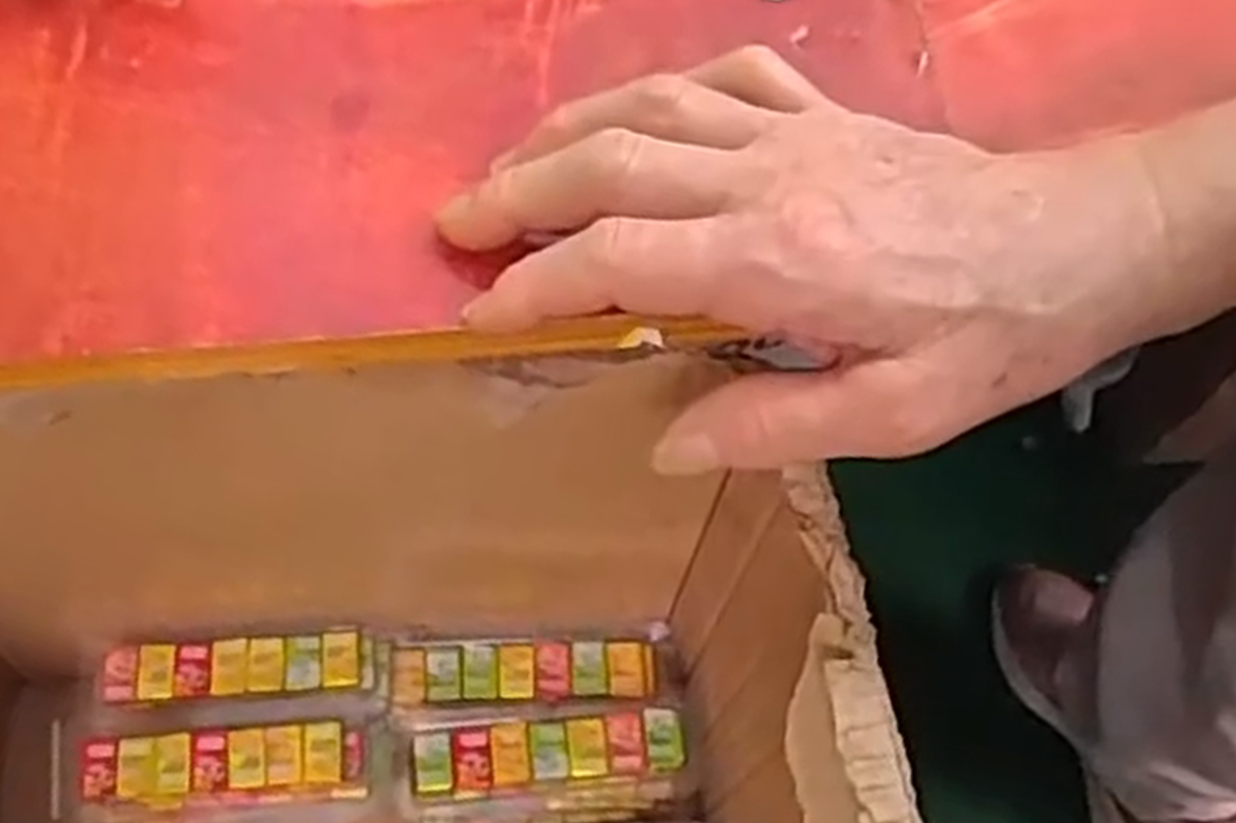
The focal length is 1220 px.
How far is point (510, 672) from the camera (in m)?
0.572
